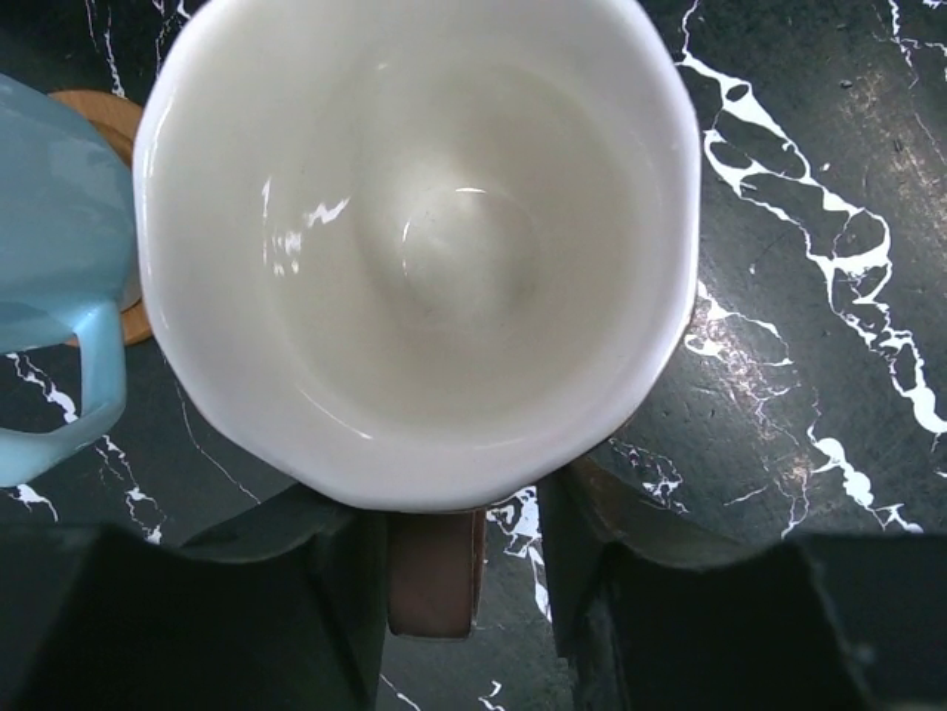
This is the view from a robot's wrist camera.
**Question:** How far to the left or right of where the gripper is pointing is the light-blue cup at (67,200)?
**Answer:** left 10 cm

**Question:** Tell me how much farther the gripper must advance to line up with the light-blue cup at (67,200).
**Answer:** 4 cm

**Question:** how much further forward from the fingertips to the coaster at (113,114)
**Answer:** 11 cm

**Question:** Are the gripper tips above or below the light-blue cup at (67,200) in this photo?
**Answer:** below

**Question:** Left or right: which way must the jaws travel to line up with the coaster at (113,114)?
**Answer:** left

